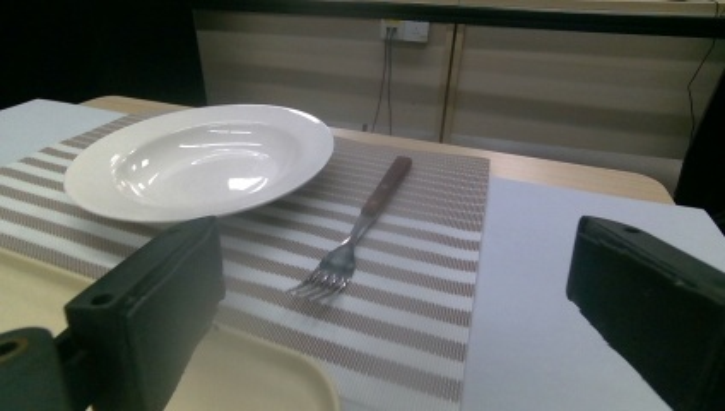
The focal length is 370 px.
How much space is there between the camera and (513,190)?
32.5 centimetres

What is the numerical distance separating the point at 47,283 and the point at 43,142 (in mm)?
264

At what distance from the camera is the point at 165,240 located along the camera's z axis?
7.7cm

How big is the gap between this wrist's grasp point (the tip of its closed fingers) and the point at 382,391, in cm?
10.3

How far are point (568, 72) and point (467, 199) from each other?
1199 millimetres

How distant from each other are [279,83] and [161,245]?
1.60 metres

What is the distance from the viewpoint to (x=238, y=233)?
0.27 m

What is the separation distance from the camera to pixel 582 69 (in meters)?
1.23

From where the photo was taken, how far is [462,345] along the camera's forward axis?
19.7 cm

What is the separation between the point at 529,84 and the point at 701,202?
617 millimetres

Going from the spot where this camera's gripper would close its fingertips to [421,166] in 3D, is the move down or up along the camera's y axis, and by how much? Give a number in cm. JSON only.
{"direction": "up", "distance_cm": 4.4}

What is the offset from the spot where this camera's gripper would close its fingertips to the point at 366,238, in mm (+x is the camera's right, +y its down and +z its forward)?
(-5, 18, 158)

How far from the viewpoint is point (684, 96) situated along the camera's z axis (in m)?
1.17

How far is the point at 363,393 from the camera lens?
0.575 ft

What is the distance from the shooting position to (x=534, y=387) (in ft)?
0.58

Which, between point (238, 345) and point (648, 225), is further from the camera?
point (648, 225)

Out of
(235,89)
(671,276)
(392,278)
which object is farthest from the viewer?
(235,89)

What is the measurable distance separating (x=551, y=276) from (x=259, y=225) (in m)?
0.21

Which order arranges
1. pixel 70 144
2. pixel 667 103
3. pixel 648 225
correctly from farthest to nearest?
pixel 667 103 > pixel 70 144 > pixel 648 225

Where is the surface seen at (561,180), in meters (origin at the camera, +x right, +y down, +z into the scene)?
(0.204, -0.025, 0.377)

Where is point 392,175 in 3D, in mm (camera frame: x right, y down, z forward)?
(27, -26, 333)

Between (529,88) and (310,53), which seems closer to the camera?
(529,88)

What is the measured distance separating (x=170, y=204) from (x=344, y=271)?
0.15 m

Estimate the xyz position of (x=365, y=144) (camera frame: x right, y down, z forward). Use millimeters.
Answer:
(4, -69, 429)

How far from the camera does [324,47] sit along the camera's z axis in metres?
1.42

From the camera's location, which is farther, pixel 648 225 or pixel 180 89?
pixel 180 89

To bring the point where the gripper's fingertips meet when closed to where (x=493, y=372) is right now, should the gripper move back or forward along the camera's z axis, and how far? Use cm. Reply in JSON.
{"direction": "forward", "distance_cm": 7.1}
